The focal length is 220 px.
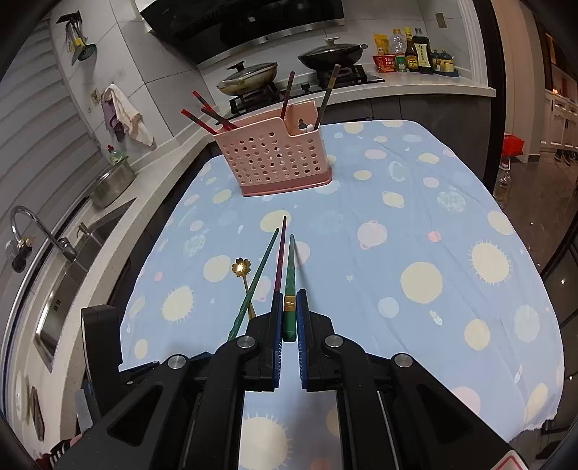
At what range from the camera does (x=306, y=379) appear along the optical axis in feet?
0.220

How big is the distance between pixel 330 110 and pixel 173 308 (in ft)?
2.638

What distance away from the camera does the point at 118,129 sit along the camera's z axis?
693 mm

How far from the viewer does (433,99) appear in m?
0.619

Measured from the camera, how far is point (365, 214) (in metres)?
0.316

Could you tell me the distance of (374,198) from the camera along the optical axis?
0.332m

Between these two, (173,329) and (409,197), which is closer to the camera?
(173,329)

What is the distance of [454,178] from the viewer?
0.308 m

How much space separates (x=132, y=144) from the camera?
80.7 centimetres

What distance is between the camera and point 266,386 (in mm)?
67

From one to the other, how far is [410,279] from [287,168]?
0.274m

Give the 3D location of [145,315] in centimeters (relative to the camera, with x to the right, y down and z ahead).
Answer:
(-24.6, 12.2, 30.9)

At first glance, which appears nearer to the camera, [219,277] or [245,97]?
[219,277]

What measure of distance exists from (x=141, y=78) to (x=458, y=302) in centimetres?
116.2

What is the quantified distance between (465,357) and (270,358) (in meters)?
0.206

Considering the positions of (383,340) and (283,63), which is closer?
(383,340)

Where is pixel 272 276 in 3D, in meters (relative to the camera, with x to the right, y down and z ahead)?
(-0.023, 0.044, 0.293)
